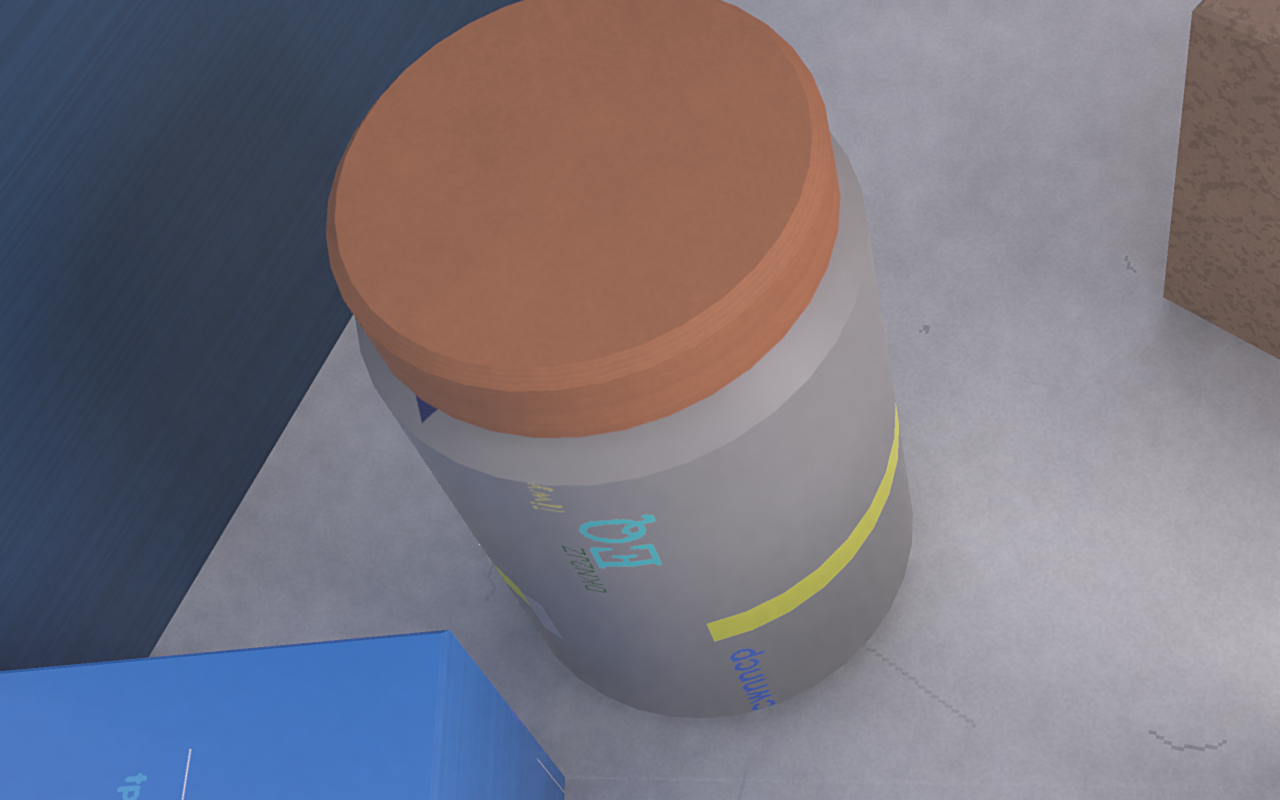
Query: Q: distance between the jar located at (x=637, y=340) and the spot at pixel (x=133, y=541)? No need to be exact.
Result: ~6 inches
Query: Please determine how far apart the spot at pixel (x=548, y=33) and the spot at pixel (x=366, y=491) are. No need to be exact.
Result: ~5 inches
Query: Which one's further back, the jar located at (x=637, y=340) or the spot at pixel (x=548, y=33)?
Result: the spot at pixel (x=548, y=33)
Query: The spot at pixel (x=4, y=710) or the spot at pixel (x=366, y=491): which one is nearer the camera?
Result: the spot at pixel (x=4, y=710)
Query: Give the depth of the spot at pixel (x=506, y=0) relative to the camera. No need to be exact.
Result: ~14 inches
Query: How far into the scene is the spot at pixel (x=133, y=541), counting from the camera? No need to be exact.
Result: ~11 inches
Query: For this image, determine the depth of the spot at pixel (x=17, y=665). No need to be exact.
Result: ~11 inches
